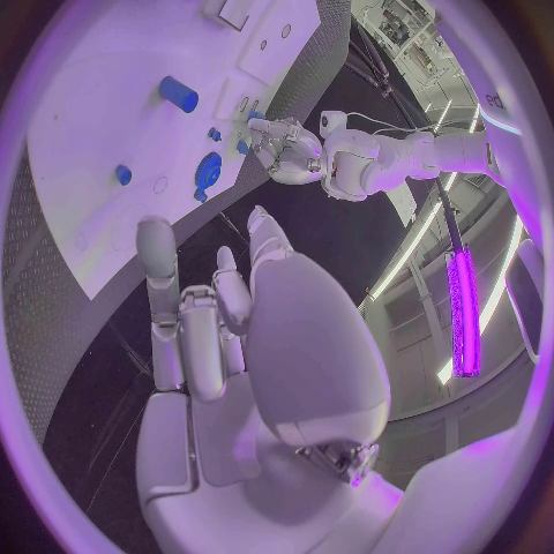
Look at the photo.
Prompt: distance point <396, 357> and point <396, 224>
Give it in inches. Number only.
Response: 88.1

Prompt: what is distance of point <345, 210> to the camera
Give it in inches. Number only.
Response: 37.6

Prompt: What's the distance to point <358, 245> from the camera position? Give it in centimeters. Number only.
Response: 100.3

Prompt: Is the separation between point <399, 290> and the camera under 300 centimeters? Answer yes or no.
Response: Yes

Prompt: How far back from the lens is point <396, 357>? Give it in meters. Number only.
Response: 2.073

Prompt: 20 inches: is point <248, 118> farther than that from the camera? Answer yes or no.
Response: No

